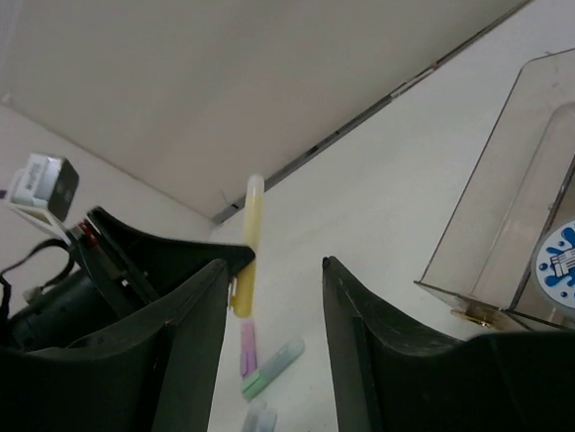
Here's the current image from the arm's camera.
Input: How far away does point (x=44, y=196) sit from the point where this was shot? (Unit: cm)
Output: 27.1
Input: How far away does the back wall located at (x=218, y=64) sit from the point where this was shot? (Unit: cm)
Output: 70.1
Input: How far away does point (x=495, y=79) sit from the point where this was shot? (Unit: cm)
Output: 46.5
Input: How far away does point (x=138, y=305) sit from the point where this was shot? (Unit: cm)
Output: 26.1
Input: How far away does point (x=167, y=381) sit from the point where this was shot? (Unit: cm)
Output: 7.1
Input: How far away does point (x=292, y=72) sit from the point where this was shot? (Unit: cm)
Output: 69.1
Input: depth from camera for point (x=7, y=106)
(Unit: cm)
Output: 86.1
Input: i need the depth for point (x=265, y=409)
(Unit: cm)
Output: 47.9
